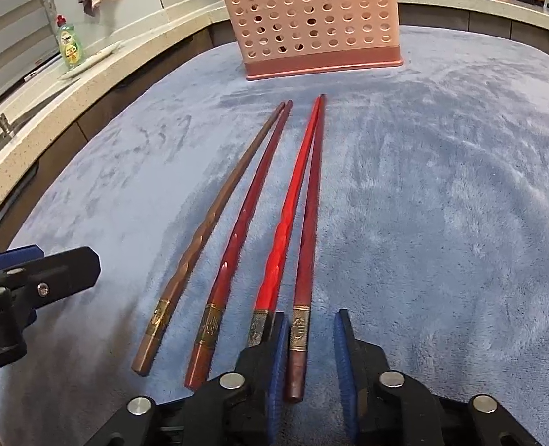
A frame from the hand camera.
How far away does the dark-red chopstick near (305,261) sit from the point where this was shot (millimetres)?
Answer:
Depth: 142 millimetres.
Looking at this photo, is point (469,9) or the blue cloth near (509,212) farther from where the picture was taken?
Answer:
That would be point (469,9).
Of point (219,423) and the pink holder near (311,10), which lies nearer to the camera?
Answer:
Point (219,423) is closest.
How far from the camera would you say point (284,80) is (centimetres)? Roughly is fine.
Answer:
Around 31 centimetres.
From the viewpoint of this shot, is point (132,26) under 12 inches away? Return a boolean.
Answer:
false
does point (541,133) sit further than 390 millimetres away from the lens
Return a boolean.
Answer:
false
